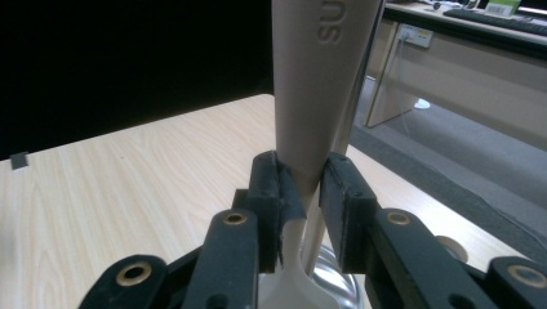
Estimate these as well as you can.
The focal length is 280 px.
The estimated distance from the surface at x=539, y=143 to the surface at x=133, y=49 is 64 inches.
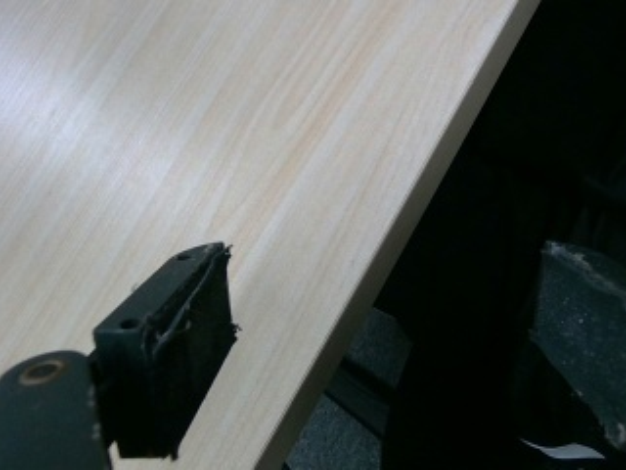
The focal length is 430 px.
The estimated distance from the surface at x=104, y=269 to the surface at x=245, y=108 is 4 inches.
